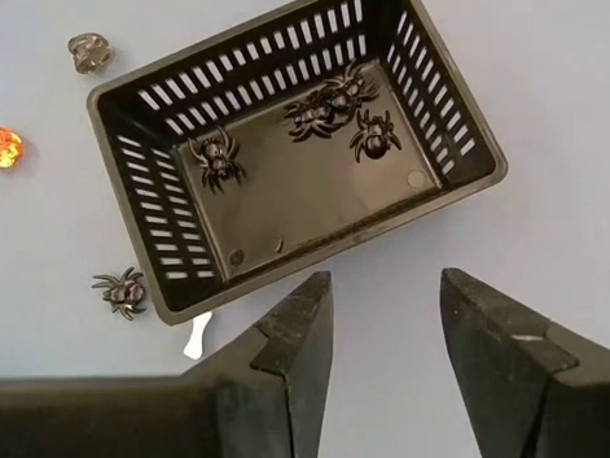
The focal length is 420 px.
Input: Pick the spider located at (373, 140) as your reference: is the greyish trinket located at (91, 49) to the left or to the right in the frame?
Output: Left.
Input: For reaching the spider, does the greyish trinket go up or down in the picture?
Output: Down.
